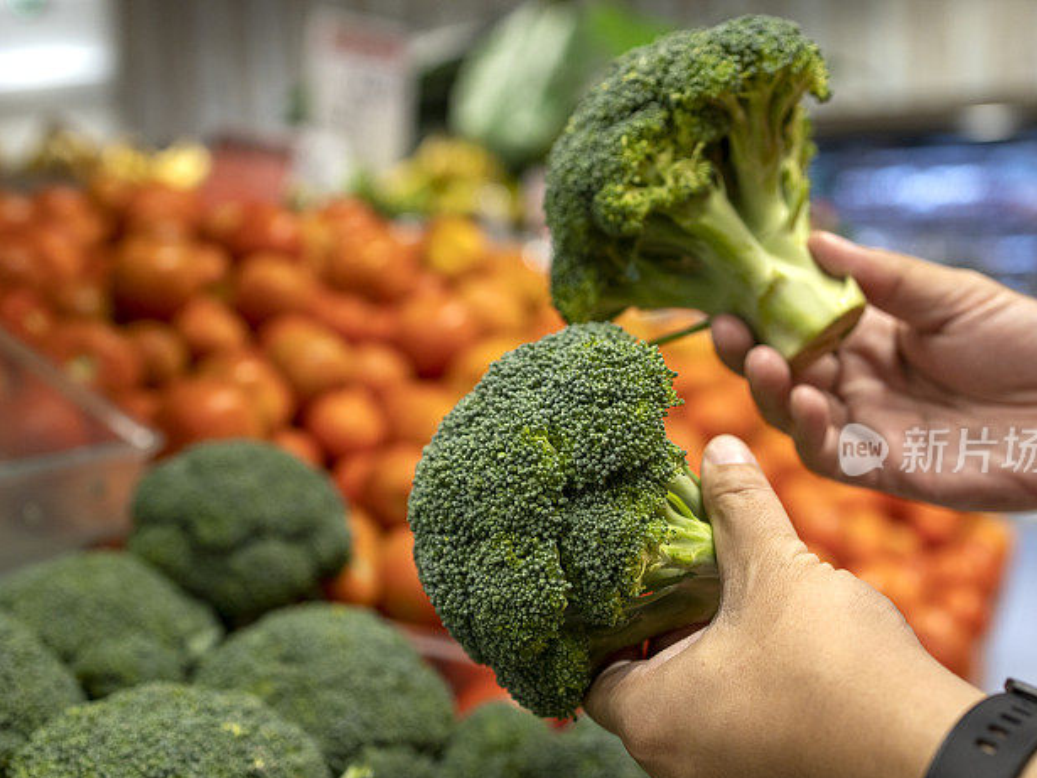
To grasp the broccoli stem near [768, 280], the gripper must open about 4.1 cm.
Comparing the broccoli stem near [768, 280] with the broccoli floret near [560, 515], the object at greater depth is the broccoli stem.
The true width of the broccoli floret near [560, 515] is 13.2 cm.
